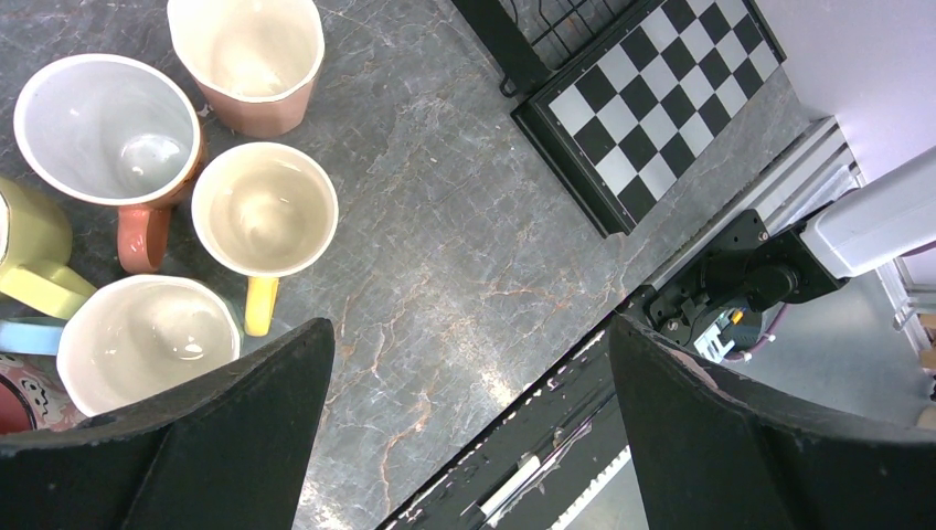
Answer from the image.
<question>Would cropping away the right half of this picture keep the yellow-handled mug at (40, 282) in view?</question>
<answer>yes</answer>
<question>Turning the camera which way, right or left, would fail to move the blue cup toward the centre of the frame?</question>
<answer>right</answer>
